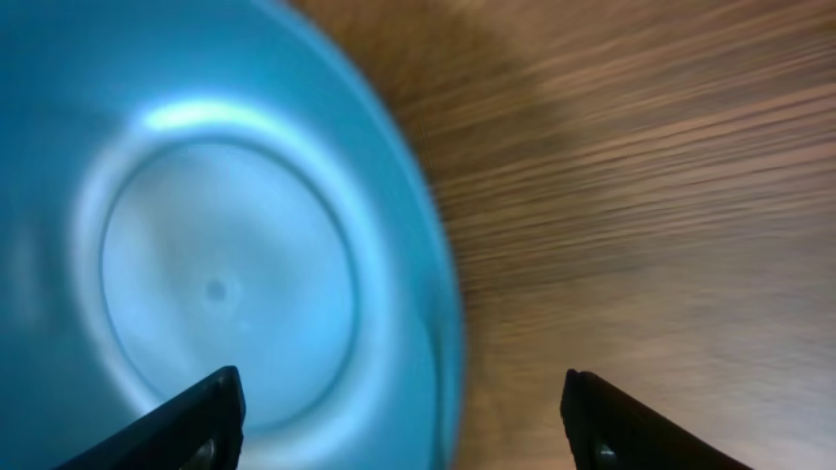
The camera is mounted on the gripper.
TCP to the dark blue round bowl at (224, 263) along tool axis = 72 millimetres
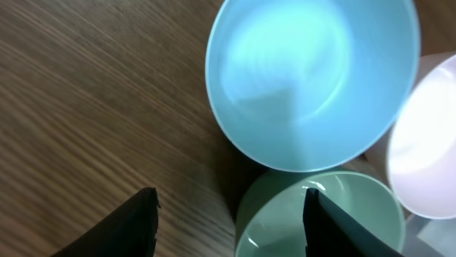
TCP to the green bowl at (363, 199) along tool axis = 83 millimetres
